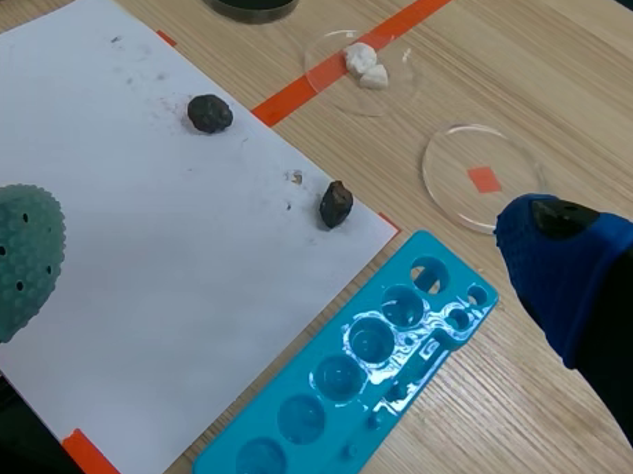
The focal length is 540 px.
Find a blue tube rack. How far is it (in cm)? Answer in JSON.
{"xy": [352, 401], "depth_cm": 21.7}
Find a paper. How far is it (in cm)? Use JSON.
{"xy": [119, 177], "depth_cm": 33.5}
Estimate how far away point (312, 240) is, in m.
0.336
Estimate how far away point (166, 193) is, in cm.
33.5
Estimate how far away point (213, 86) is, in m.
0.388
